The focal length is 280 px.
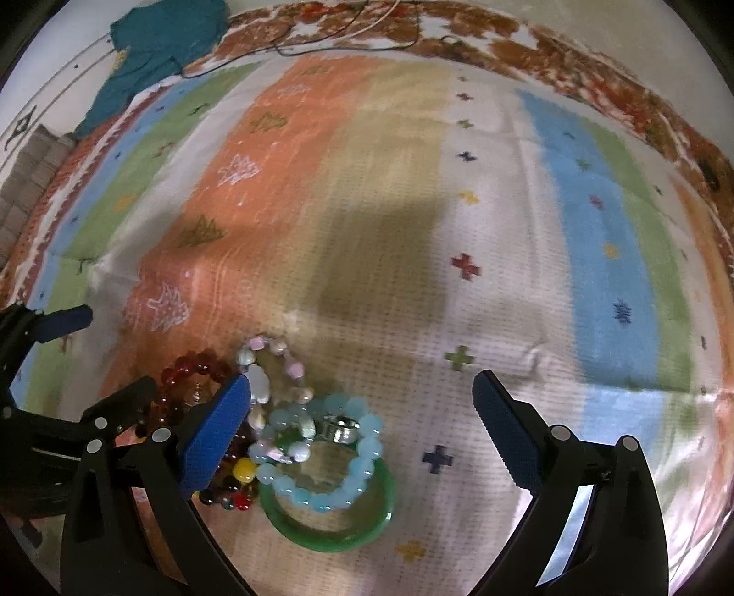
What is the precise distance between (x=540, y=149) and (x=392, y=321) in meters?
0.238

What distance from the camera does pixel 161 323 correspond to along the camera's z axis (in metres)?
0.157

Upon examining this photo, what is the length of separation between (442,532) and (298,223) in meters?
0.208

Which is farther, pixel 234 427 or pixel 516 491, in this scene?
pixel 516 491

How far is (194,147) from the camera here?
0.739 ft

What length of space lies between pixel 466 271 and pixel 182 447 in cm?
16.3

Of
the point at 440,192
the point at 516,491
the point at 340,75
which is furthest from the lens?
the point at 340,75

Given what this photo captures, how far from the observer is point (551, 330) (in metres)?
0.146

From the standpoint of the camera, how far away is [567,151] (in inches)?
8.68

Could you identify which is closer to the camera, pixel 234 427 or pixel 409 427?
pixel 234 427

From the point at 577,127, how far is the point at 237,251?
43.0cm

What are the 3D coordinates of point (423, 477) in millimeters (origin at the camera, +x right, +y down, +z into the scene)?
(29, 91, 122)

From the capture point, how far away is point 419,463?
0.125 metres

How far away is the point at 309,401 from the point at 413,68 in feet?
1.289

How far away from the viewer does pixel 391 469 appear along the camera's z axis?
0.409 ft

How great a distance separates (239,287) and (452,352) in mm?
131

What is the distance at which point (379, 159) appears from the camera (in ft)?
0.667

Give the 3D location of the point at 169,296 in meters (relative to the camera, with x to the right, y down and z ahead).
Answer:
(-0.138, -0.002, 0.164)

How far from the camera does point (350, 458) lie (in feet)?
0.427

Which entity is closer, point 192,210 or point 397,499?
point 397,499

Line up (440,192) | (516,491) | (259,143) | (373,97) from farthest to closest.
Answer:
(373,97)
(259,143)
(440,192)
(516,491)

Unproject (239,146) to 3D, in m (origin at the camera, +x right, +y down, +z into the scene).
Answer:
(-0.120, -0.144, 0.218)

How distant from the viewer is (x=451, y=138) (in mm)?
215
